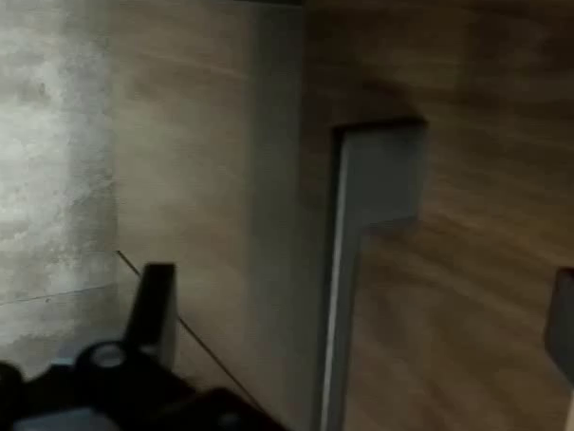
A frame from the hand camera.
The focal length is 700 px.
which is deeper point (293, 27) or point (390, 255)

point (293, 27)

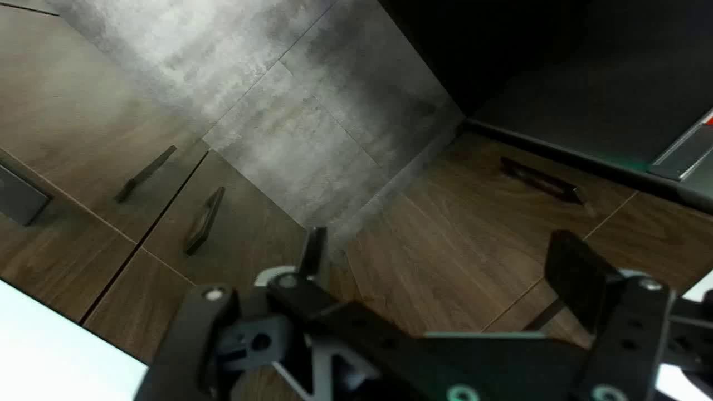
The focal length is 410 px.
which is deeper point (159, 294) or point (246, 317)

point (159, 294)

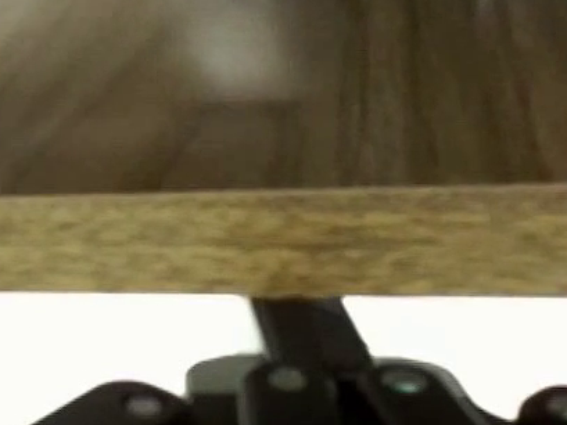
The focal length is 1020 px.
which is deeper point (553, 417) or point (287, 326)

point (287, 326)

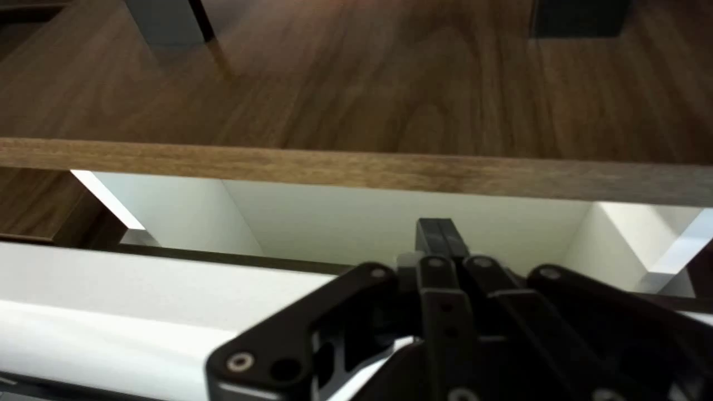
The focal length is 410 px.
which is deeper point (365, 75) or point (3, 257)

point (3, 257)

